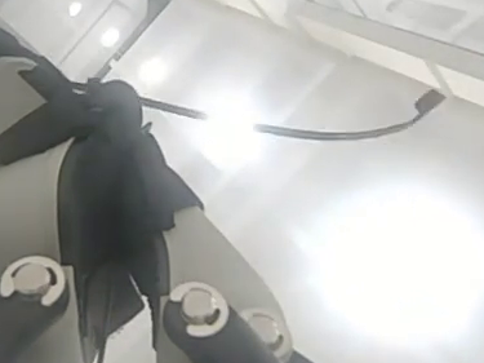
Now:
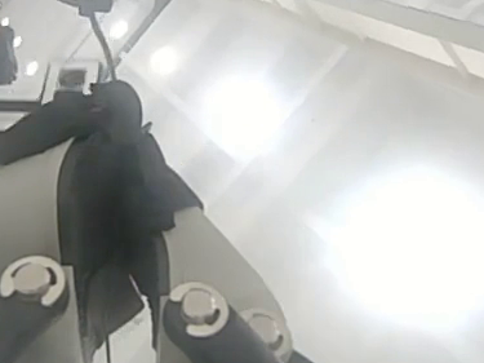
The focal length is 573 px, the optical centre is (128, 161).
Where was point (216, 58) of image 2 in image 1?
[204, 71]
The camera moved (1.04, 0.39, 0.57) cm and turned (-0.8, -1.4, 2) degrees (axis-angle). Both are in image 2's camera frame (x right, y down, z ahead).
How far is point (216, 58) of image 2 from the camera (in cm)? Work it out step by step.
Match in image 1: (204, 71)
Lens distortion: small
With the camera's turn undone = (204, 71) rotated by (0.8, 1.4, -2) degrees = (215, 60)
Parallax in y = 60 - 58 = 2 px, too small to triangulate
Estimated depth ≈ 641.8 cm
